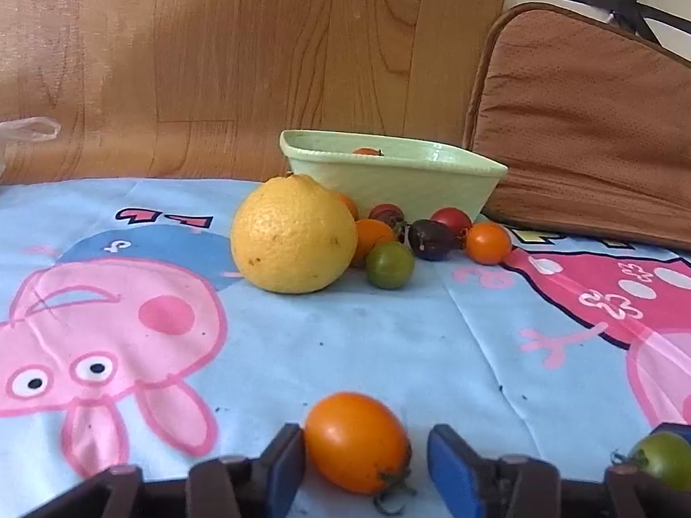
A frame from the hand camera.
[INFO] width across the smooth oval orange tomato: 35mm
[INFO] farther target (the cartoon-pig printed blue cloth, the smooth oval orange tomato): the cartoon-pig printed blue cloth
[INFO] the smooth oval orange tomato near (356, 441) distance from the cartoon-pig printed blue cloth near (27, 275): 229mm
